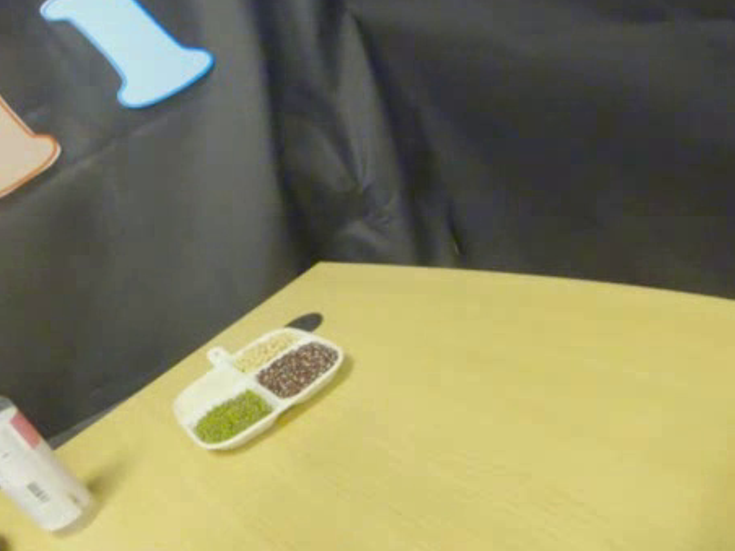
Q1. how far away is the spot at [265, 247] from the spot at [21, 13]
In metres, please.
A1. About 0.596 m apart.

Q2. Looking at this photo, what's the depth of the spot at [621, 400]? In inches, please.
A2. Estimated at 12.6 in.

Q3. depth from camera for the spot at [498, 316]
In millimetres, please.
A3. About 474 mm.

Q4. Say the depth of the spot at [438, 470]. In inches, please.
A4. Maybe 12.5 in.

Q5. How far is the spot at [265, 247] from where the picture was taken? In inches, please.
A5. Looks like 31.8 in.

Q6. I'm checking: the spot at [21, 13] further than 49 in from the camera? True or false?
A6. False

